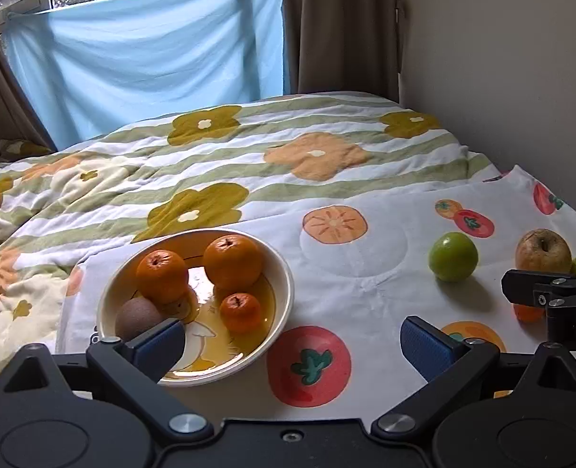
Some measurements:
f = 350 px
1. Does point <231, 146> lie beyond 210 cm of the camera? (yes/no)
No.
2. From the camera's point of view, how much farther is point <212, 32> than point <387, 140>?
33.7 cm.
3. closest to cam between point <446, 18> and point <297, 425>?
Point <297, 425>.
